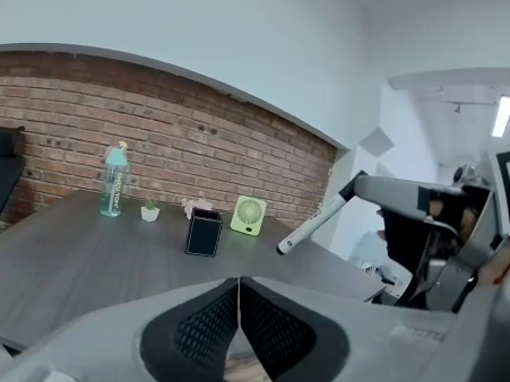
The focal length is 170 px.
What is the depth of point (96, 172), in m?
0.712
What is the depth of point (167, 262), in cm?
40.8
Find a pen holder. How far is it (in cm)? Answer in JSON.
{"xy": [205, 224], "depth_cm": 47.5}
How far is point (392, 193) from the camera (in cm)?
12.2
